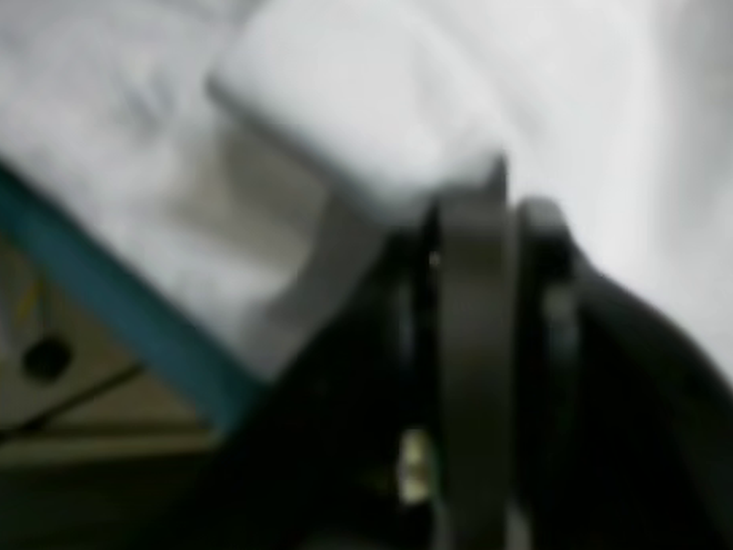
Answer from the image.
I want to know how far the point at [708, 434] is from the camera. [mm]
Around 71 mm.
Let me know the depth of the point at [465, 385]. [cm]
Estimated at 9.4 cm.
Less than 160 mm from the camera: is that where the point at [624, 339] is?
yes
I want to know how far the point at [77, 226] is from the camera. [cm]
The depth is 23.8 cm.
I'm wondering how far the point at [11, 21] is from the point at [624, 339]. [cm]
Roughly 21.7 cm.
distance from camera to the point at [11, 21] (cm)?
Depth: 25.1 cm.
